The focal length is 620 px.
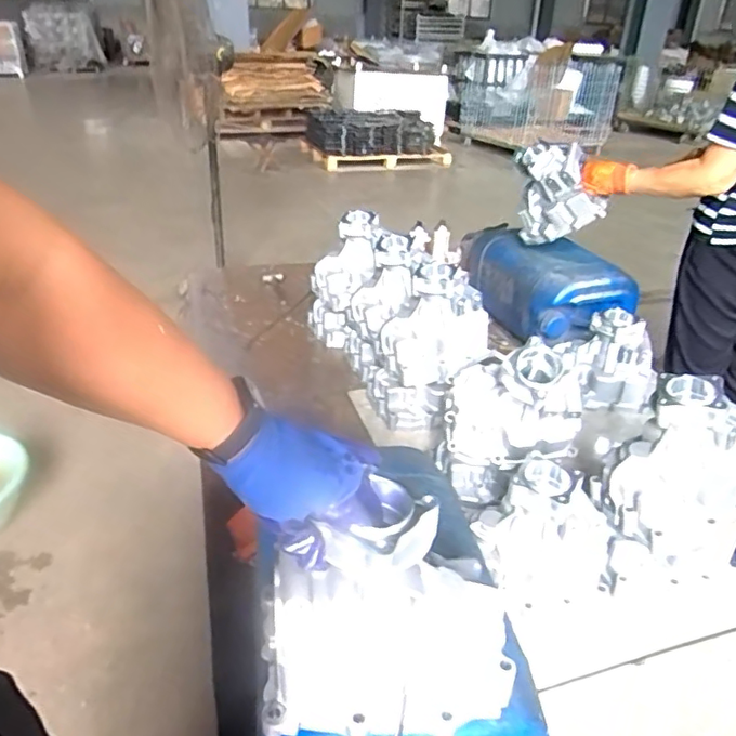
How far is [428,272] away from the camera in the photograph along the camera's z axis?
126.9 centimetres

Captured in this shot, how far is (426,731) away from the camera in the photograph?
1.788 ft

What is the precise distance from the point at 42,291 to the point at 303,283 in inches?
65.61

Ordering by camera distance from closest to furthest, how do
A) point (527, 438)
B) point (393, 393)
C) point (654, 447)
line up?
point (654, 447) → point (527, 438) → point (393, 393)

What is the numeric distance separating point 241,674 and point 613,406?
981mm

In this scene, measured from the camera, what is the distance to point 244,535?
1034 millimetres

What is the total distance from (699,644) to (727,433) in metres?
0.311

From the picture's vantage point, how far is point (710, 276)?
4.815ft

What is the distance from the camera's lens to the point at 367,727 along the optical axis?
21.47 inches

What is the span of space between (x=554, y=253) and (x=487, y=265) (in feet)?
0.625

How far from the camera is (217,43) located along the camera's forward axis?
7.997 ft

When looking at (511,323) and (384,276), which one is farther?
(511,323)

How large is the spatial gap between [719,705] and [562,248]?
1227 millimetres

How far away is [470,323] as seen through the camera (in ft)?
4.289

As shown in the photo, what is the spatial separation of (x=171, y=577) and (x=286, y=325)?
0.728 metres

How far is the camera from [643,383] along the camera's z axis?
4.625 feet

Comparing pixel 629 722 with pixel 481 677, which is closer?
pixel 481 677

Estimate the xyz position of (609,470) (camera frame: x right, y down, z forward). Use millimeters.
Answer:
(375, 158, 954)

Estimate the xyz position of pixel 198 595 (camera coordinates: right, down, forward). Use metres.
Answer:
(-0.406, 0.547, 1.479)

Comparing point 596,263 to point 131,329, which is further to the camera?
point 596,263

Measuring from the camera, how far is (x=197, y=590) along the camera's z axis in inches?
58.76

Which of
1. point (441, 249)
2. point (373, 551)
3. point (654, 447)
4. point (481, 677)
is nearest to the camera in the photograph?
point (373, 551)

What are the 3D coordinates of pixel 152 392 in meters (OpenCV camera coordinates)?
(-0.130, 0.015, 0.370)
